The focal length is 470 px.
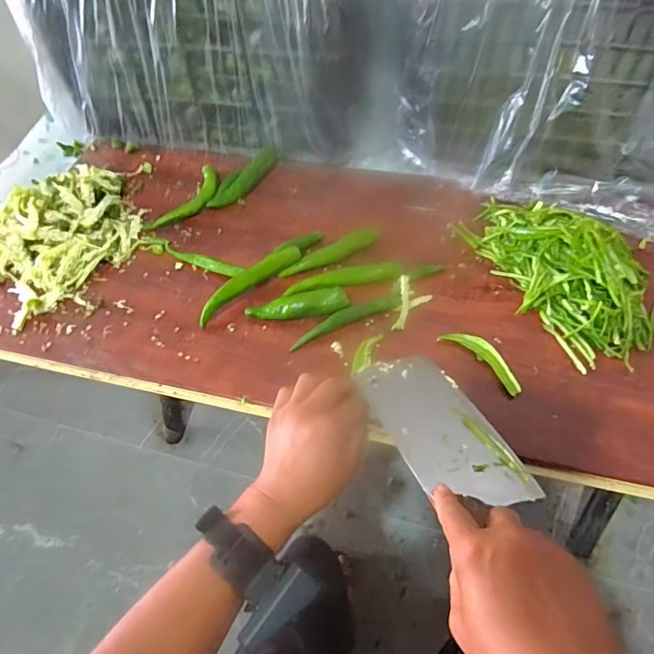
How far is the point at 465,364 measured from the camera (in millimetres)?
478

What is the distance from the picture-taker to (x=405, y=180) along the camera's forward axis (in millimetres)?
670

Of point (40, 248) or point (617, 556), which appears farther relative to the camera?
point (617, 556)

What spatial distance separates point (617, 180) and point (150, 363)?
585mm

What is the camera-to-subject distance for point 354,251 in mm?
586

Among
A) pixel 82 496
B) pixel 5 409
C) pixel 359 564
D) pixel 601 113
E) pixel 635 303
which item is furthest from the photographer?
pixel 5 409

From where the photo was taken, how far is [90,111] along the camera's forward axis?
710 millimetres

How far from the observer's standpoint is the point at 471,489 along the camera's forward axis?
14.45 inches

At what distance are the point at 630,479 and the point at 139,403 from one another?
1136 mm

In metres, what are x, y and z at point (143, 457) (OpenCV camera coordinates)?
(-0.466, 0.332, 1.198)

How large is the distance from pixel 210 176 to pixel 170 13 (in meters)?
0.191

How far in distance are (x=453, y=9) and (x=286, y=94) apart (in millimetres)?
229

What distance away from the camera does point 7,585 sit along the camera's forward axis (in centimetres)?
103.3

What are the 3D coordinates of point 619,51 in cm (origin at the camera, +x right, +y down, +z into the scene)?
(32.3, -30.3, 52.1)

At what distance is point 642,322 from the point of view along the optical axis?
49.0 cm

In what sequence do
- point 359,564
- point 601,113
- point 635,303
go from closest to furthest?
point 635,303, point 601,113, point 359,564

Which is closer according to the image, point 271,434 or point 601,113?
point 271,434

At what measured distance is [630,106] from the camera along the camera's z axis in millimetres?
540

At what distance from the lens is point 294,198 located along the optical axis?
0.655 m

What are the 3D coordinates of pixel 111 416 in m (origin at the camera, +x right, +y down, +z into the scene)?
(-0.567, 0.235, 1.242)

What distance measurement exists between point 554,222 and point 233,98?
17.94 inches

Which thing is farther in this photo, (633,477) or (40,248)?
(40,248)

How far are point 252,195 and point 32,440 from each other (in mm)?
985
